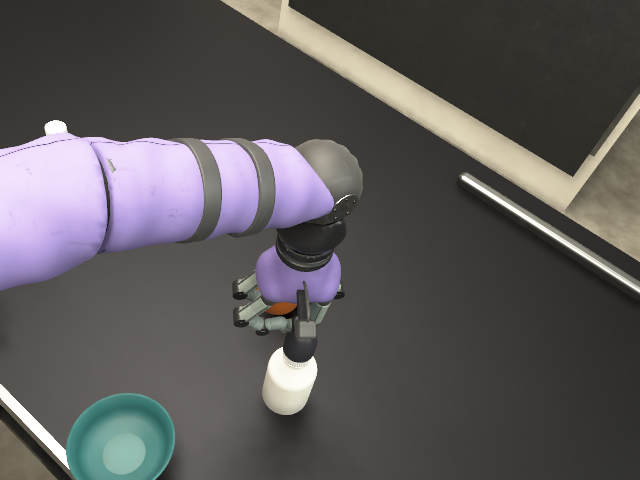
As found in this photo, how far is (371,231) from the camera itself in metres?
1.113

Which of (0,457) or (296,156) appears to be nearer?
(296,156)

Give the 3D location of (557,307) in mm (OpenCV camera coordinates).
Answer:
(427, 121, 1077)

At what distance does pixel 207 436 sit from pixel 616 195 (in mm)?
2391

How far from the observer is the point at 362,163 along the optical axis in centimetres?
122.6

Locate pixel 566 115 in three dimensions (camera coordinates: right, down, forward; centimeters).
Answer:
(93.3, -47.1, 226.6)

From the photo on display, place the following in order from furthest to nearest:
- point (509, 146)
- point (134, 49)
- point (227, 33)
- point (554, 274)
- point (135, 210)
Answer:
point (509, 146) > point (227, 33) > point (134, 49) > point (554, 274) > point (135, 210)

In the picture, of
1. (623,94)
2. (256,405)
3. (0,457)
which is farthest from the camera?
(623,94)

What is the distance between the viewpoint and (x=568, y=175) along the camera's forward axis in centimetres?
241.6

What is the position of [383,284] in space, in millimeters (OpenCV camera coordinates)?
(110, 77, 1041)

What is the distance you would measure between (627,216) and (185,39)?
2.054 meters

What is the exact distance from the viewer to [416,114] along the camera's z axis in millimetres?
2720

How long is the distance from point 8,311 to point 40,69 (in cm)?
58.4

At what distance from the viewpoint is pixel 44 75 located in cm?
122.4

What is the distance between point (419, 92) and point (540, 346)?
5.998 feet

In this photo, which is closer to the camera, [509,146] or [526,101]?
[526,101]

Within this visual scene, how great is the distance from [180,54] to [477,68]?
1.429 m

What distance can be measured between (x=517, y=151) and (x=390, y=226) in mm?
1574

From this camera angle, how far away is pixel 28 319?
885mm

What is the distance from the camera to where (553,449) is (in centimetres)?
90.2

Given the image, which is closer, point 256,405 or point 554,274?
point 256,405

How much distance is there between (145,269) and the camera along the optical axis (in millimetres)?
975

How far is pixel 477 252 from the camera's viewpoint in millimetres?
1127
